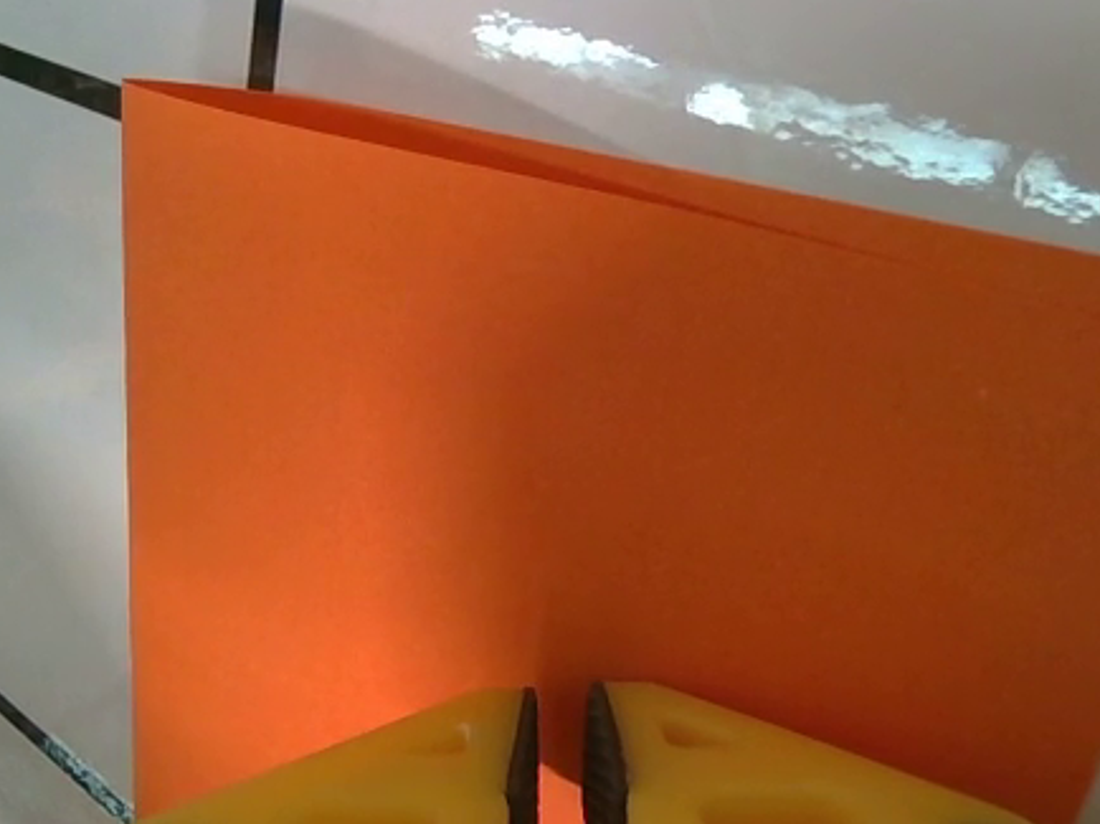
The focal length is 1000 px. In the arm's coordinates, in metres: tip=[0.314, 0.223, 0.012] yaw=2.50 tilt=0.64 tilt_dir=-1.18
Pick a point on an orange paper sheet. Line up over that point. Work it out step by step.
Orange paper sheet: at (492, 409)
Where the gripper would land: (569, 737)
Offset right in the picture ≈ -0.006 m
Offset up in the picture ≈ 0.032 m
Picture right, in the arm's axes = (cos(yaw), sin(yaw)) = (cos(2.50), sin(2.50)) = (-0.801, 0.598)
Picture up, in the arm's axes = (-sin(yaw), cos(yaw)) = (-0.598, -0.801)
Move = offset right × picture right + offset up × picture up = -0.006 × (-0.801, 0.598) + 0.032 × (-0.598, -0.801) = (-0.014, -0.029) m
Target = tip + move = (0.314, 0.223) + (-0.014, -0.029) = (0.300, 0.194) m
Length of the move = √((-0.014)² + (-0.029)²) = 0.032 m
Already lined up (within 0.02 m)? 0.032 ≥ 0.02, so no
